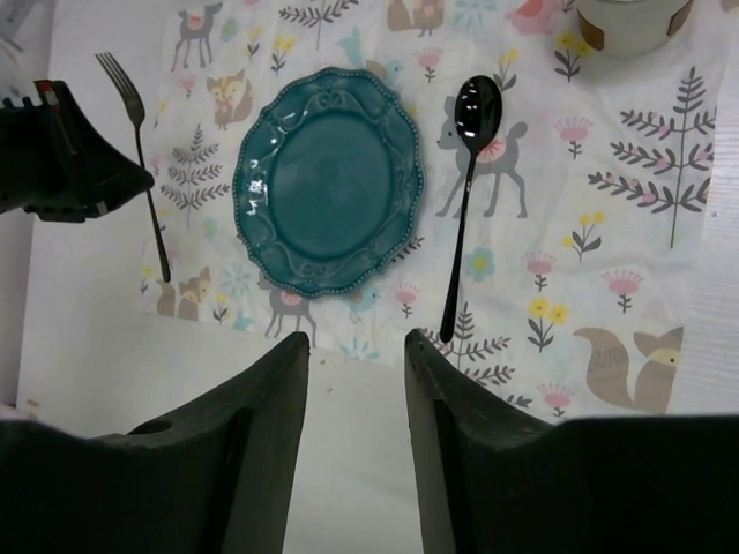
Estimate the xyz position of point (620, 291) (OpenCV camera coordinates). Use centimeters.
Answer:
(17.3, 0.8, 31.5)

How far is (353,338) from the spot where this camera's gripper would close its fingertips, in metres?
0.266

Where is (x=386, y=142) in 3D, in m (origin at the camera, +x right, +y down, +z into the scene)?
(0.012, -0.118, 0.391)

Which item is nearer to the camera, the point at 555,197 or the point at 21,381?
the point at 555,197

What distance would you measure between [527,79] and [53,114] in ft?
1.116

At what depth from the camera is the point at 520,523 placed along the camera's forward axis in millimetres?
44

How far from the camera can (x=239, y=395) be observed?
9.2 cm

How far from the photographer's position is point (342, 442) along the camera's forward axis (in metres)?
0.419

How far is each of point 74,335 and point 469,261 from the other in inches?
21.77

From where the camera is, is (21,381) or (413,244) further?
(21,381)

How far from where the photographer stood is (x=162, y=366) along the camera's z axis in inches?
21.03

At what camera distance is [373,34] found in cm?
40.4

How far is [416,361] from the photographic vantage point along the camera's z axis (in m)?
0.115

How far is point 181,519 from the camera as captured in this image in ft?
0.188

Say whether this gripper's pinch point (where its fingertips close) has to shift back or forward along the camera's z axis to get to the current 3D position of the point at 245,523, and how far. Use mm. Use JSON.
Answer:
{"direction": "back", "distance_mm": 74}

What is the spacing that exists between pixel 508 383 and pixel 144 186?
35.6 centimetres

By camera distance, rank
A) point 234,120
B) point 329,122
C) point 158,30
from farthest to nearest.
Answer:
point 158,30, point 234,120, point 329,122

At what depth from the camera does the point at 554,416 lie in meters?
0.334

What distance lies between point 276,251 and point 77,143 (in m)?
0.180

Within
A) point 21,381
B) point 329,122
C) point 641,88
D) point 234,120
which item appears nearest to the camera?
point 641,88

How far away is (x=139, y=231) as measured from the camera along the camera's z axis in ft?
1.816

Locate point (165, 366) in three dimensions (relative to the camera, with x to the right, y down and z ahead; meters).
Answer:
(-0.241, 0.101, 0.531)

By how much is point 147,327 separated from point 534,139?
0.472 m

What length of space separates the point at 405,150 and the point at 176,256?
30.4 centimetres

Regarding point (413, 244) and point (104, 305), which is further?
point (104, 305)

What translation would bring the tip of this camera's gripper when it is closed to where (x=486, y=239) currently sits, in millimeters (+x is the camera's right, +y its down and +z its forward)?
(95, -51, 206)

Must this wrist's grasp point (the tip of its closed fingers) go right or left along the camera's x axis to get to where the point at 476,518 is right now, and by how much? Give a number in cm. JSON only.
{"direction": "right", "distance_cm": 1.9}
